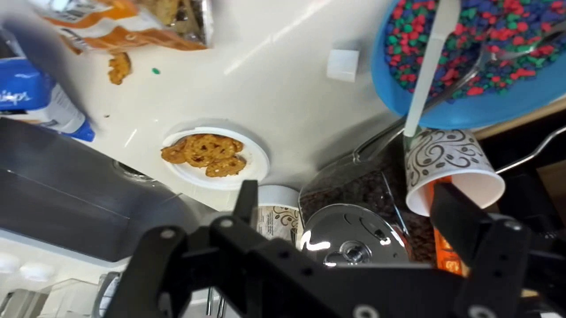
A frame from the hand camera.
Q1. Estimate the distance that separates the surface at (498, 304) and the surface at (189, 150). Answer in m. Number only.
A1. 0.420

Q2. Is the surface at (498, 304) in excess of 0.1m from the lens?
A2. No

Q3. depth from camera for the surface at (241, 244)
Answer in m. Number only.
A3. 0.101

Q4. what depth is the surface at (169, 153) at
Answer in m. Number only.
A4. 0.457

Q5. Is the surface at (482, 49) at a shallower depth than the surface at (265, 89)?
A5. Yes

